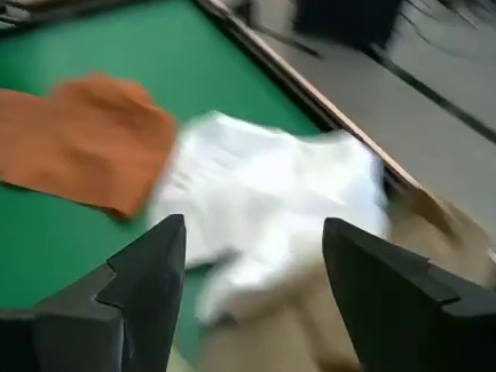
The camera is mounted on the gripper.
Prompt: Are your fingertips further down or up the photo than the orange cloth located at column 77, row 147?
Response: down

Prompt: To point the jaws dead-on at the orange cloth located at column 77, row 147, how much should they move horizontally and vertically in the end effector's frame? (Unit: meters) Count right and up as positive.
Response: [-0.169, -0.067]

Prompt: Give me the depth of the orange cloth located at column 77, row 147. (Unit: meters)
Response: 0.410

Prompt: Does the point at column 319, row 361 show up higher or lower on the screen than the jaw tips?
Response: lower

